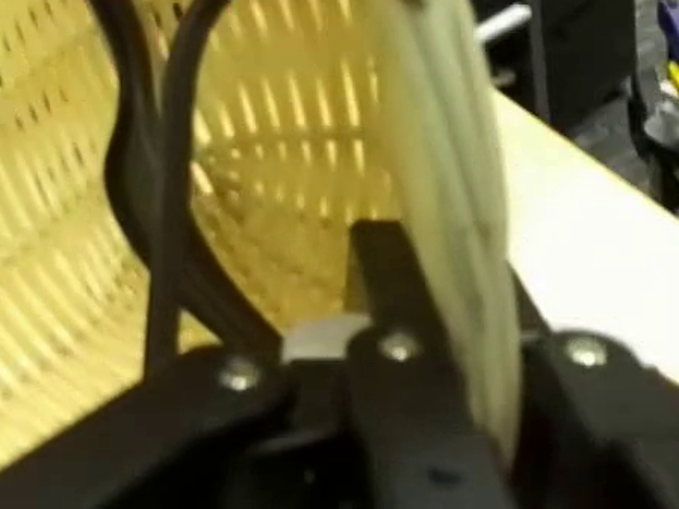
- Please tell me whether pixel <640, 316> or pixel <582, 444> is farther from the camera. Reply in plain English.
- In terms of distance to the camera, between pixel <640, 316> and pixel <582, 444> the larger belongs to pixel <640, 316>.
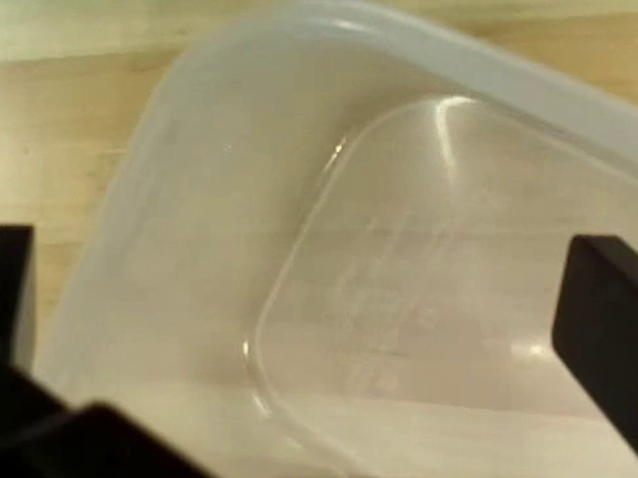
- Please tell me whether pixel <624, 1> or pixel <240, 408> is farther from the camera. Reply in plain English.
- In terms of distance to the camera, between pixel <624, 1> and pixel <240, 408> the larger belongs to pixel <240, 408>.
